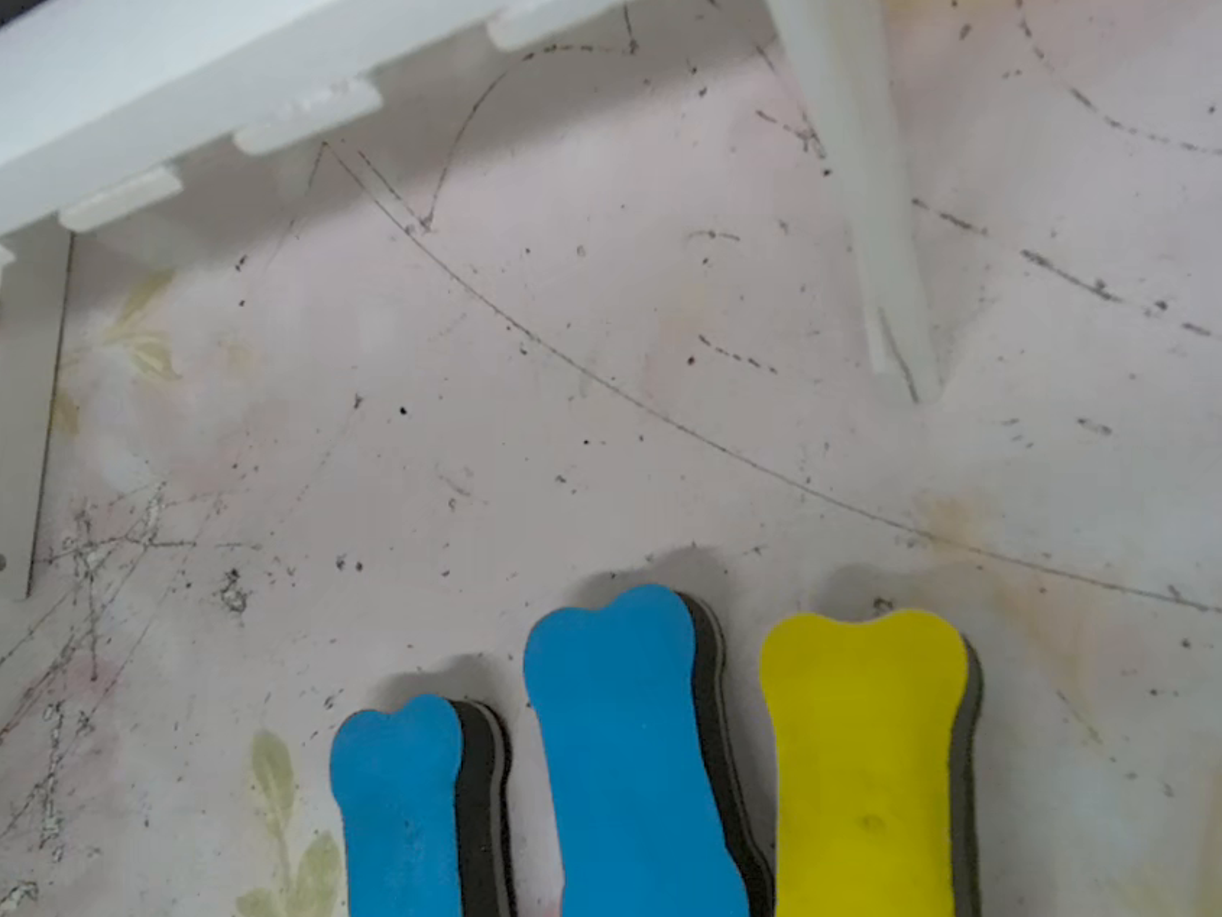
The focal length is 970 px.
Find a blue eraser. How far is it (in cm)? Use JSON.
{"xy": [622, 667], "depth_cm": 19.9}
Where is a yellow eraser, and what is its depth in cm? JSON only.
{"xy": [872, 692], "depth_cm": 17.4}
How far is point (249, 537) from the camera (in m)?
0.280
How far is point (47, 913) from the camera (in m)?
0.282
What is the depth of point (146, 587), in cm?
29.5
